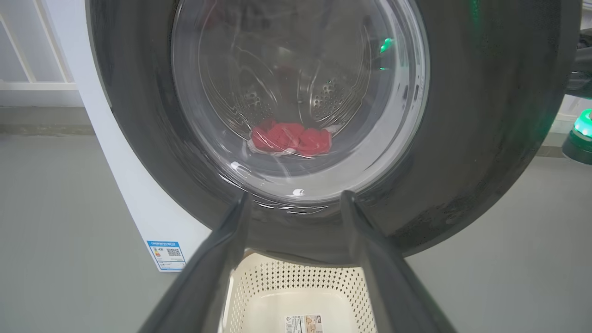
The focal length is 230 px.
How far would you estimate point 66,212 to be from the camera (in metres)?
0.721

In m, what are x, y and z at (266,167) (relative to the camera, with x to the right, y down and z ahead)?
(-0.054, -0.023, 0.424)

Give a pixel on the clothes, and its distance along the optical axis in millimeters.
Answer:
(293, 138), 448 millimeters

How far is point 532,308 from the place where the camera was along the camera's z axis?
555mm

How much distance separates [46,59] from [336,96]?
1445 mm

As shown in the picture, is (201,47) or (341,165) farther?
(341,165)

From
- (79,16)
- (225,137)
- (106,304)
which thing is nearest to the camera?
(79,16)

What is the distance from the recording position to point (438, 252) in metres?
0.694

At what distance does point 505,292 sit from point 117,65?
97.1 cm

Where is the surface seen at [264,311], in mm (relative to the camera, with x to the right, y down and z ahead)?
(-70, 306, 525)

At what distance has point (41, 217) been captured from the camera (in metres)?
0.693

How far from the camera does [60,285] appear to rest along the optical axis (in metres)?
0.527

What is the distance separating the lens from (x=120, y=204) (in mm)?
765

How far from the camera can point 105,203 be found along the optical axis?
2.523 feet

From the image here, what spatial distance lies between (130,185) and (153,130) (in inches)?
5.90

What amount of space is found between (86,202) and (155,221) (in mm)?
540

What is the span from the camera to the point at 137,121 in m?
0.308

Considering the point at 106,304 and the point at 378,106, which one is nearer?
the point at 378,106
